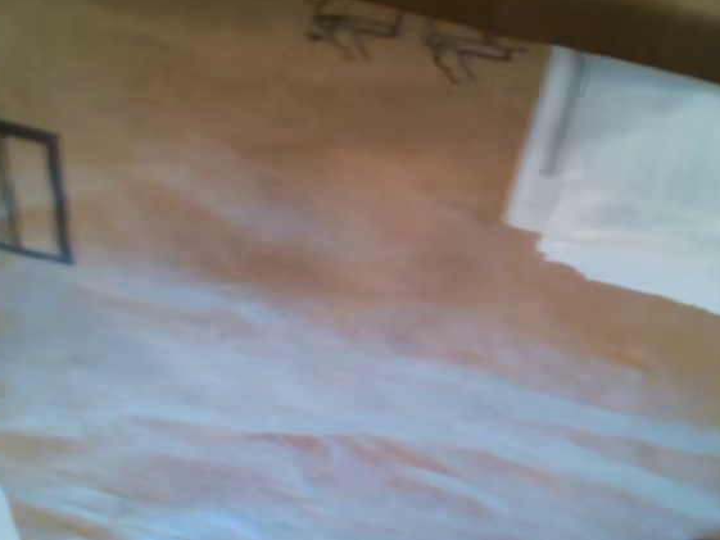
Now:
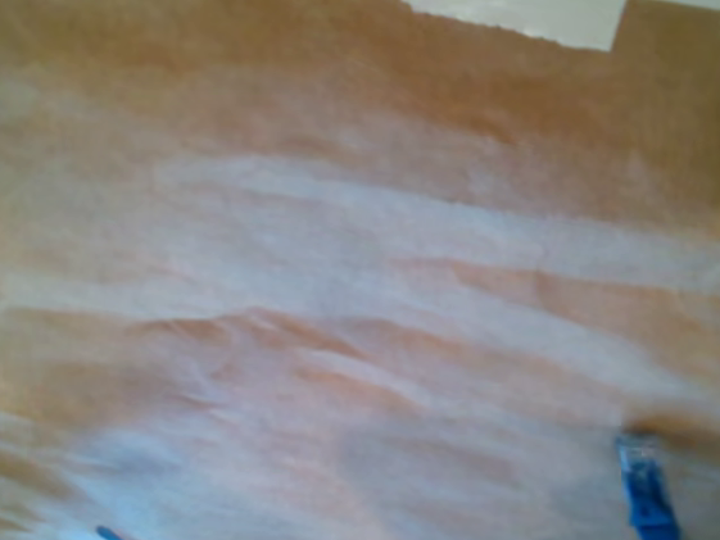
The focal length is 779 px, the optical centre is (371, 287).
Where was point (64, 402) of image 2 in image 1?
[157, 486]
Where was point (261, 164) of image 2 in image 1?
[394, 333]
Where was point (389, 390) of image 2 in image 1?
[476, 502]
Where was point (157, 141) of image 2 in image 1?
[299, 307]
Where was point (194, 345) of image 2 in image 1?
[296, 454]
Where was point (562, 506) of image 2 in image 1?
out of view
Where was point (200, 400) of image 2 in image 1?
[292, 495]
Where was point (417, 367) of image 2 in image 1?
[507, 487]
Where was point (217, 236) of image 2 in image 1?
[339, 379]
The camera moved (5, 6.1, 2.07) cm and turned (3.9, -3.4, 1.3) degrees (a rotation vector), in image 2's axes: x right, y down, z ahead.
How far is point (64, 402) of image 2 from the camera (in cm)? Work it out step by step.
Same point in image 1: (157, 486)
Lens distortion: small
Corrected for the turn = (157, 486) rotated by (-3.9, 3.4, -1.3) degrees = (207, 545)
Shift in x = 207 - 64 = 143 px
Pixels from centre = 207 - 371 = -164 px
Depth = (focal length * move right - pixels from centre * move ahead) / shift = (779 * 5 - (-164) * 2.07) / 143 = (3895 - (-339.48)) / 143 = 4234.48 / 143 = 29.6 cm
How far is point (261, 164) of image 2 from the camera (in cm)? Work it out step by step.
Same point in image 1: (394, 333)
Lens distortion: small
Corrected for the turn = (394, 333) rotated by (-3.9, 3.4, -1.3) degrees = (442, 386)
Shift in y = 386 - 164 = 222 px
Pixels from centre = 386 - 287 = 99 px
Depth = (focal length * move down - pixels from centre * move ahead) / shift = (779 * 6.1 - 99 * 2.07) / 222 = (4751.9 - 204.93) / 222 = 4546.97 / 222 = 20.5 cm
